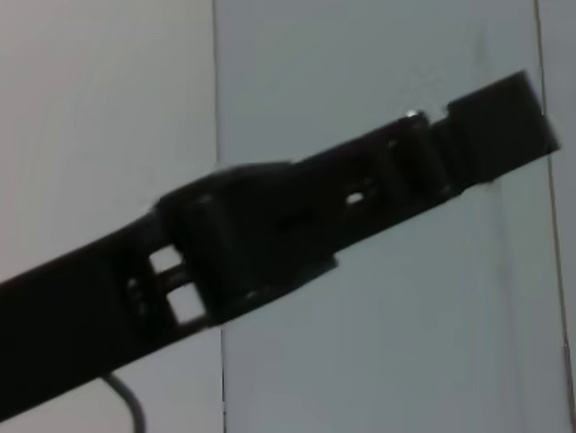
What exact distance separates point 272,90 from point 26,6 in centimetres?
21.8

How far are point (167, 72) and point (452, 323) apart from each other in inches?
15.33

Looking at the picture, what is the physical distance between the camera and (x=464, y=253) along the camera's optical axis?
0.608 m

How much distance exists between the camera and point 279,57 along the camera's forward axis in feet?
2.619

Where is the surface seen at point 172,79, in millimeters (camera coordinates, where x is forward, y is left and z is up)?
(856, 108, 128)

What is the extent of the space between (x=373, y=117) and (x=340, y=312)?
6.14 inches

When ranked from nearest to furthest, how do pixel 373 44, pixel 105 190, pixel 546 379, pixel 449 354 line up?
pixel 546 379
pixel 449 354
pixel 373 44
pixel 105 190

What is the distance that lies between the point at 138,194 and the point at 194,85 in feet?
0.405

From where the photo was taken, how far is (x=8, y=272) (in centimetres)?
75.0

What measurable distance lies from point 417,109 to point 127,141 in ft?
0.957

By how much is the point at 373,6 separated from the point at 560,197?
9.33 inches

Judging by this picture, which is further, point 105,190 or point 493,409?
point 105,190

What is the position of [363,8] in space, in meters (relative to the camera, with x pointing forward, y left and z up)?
(0.707, -0.059, 0.165)

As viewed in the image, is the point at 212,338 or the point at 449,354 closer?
the point at 449,354

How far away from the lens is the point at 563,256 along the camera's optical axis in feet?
1.778

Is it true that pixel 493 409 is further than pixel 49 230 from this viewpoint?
No

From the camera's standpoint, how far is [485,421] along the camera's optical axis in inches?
23.16

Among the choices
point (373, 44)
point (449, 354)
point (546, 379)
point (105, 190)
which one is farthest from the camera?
point (105, 190)

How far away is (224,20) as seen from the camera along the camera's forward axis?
2.875 feet

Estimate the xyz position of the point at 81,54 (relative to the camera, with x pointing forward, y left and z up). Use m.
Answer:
(0.811, 0.180, 0.143)

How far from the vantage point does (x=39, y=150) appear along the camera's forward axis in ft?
2.550

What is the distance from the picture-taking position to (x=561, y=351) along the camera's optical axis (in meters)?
0.541

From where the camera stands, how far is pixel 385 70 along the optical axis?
0.682 m
